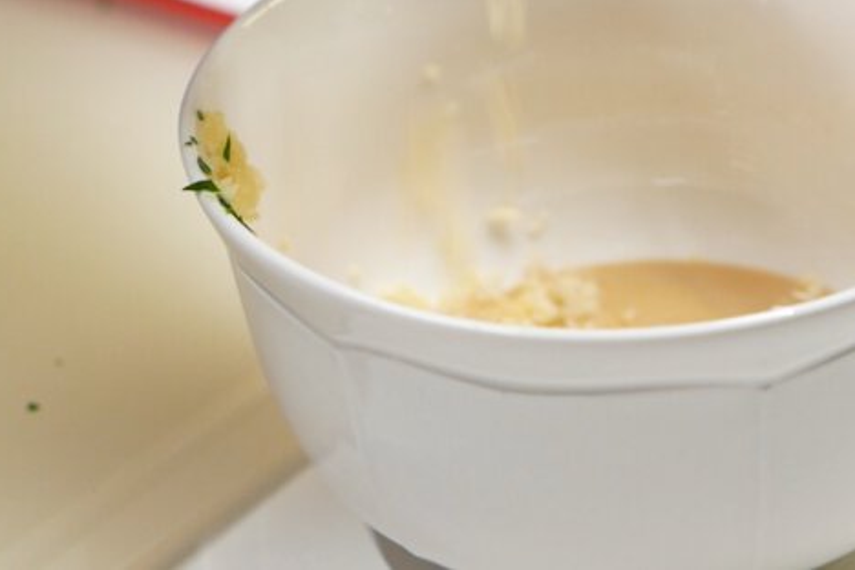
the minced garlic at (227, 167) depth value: 18 inches.
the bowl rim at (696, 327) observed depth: 16 inches.
